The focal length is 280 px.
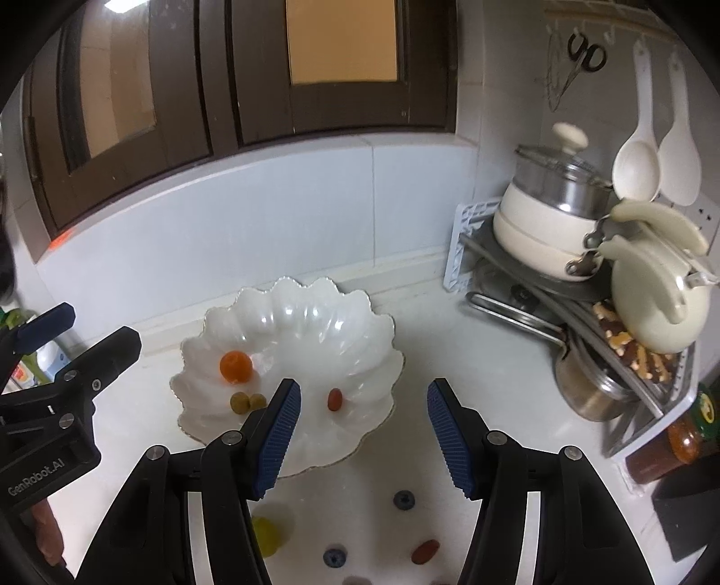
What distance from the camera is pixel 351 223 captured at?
400 millimetres

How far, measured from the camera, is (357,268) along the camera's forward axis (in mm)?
455

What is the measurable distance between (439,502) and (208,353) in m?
0.348

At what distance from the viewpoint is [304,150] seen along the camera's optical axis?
1.033 ft

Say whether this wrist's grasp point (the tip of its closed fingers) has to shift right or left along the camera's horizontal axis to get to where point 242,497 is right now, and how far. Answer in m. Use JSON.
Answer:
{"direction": "left", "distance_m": 0.032}

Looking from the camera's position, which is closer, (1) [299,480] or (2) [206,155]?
(1) [299,480]

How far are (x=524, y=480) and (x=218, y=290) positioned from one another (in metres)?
0.437

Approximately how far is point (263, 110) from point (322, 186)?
0.493 feet

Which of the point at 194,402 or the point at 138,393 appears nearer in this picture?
the point at 194,402

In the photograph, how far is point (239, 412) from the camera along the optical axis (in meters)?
0.300

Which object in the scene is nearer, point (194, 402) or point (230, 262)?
point (194, 402)

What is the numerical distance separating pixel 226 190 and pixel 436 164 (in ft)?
0.996

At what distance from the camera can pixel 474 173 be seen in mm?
402

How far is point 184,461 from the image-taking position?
63mm

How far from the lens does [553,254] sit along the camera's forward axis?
27.0cm

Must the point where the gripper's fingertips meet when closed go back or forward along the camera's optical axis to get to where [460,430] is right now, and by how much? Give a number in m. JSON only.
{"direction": "back", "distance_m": 0.051}

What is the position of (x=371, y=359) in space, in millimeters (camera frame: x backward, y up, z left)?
(-339, -61, -9)

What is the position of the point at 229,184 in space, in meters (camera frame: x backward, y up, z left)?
(-0.297, 0.159, 0.170)

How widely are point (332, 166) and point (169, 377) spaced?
401 mm

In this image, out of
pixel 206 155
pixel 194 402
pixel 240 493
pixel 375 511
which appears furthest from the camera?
pixel 206 155

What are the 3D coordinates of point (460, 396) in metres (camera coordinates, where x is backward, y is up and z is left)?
(-0.333, -0.112, -0.124)

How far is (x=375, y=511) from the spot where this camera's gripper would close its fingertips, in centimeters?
20.2

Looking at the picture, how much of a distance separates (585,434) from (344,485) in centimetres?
32.9

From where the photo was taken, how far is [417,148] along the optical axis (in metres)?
0.347

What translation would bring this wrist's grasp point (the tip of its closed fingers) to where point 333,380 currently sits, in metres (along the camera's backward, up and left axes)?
(-0.220, -0.056, 0.040)

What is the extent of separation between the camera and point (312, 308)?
40.2 cm

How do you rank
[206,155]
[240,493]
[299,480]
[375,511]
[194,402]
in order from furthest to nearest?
[206,155] > [194,402] > [299,480] > [375,511] > [240,493]
